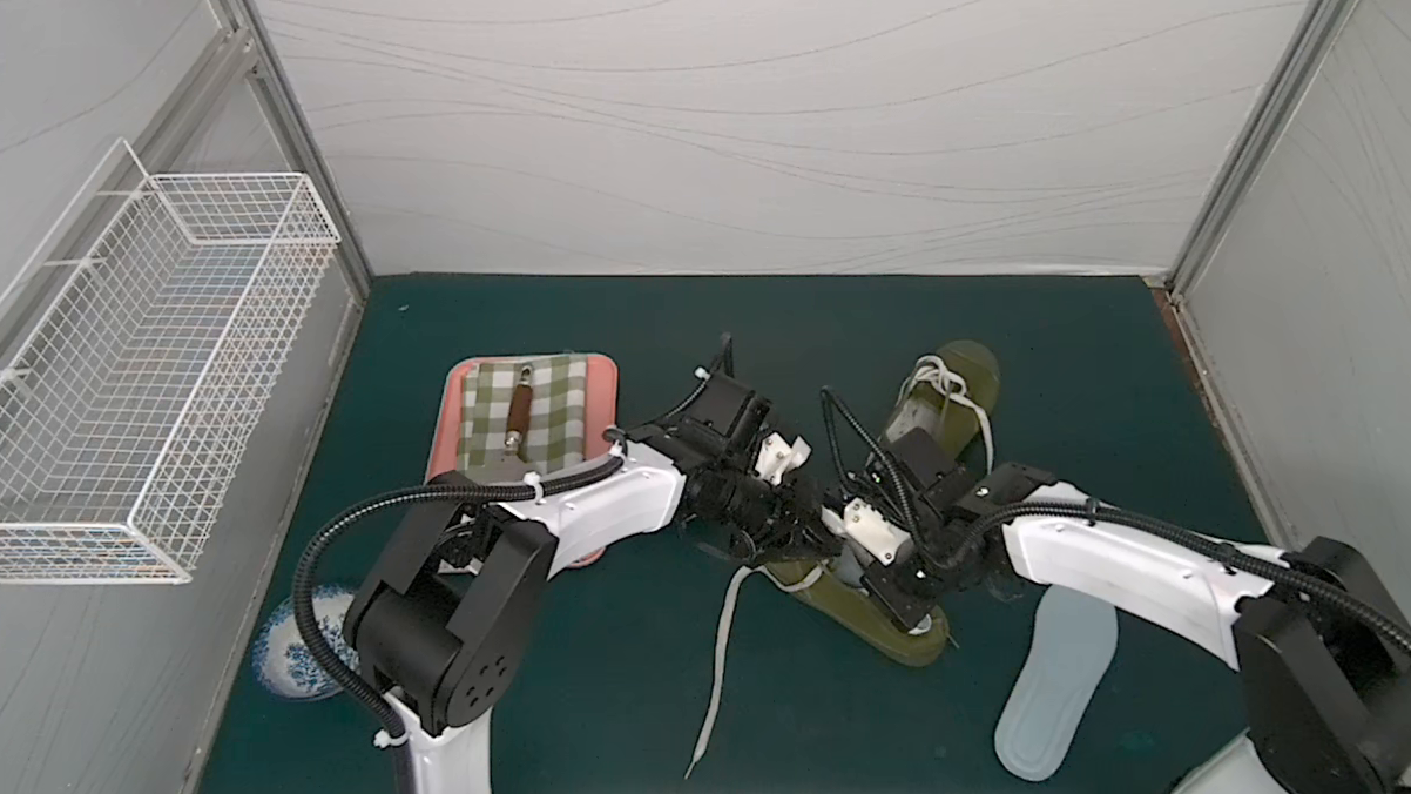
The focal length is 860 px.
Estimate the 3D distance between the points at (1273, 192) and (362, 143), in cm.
114.4
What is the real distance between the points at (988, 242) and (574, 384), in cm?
61.3
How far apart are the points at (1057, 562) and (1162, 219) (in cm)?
77.6
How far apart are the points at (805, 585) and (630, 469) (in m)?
0.316
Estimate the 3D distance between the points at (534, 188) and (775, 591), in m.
0.612
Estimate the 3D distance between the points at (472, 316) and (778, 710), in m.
0.687
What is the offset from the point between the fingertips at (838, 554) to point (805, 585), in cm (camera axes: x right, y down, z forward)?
-3.3, 3.2, 0.5
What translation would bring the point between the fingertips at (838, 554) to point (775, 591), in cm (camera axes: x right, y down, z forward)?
-6.4, 4.4, 2.8
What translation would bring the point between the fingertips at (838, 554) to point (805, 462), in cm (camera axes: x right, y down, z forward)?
-3.2, -9.3, 1.6
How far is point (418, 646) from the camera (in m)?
0.500
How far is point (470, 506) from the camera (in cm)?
54.0
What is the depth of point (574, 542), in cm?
56.0
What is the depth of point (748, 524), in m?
0.800
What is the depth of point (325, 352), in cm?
117.6
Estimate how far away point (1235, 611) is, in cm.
48.2
